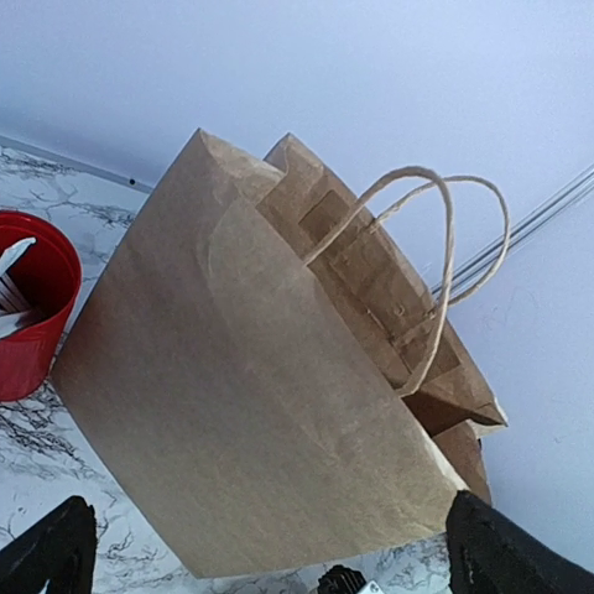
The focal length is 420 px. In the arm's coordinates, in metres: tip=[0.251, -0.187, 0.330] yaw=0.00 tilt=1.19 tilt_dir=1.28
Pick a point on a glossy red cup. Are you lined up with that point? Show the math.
Glossy red cup: pixel (4, 371)
Going straight down, the gripper lands at: (62, 550)
Offset right in the image ≈ -0.087 m
Offset up in the image ≈ 0.125 m
Image right, in the arm's axes = (cos(yaw), sin(yaw)) = (cos(0.00), sin(0.00)) = (1.000, 0.000)
Image up, in the arm's axes = (-sin(yaw), cos(yaw)) = (0.000, 1.000)
Move = offset right × image right + offset up × image up = -0.087 × (1.000, 0.000) + 0.125 × (0.000, 1.000) = (-0.087, 0.125) m
Target = tip + move = (0.251, -0.187) + (-0.087, 0.125) = (0.164, -0.062) m
Length of the move = √((-0.087)² + 0.125²) = 0.152 m
Lined up (within 0.02 m)? 0.152 ≥ 0.02, so no
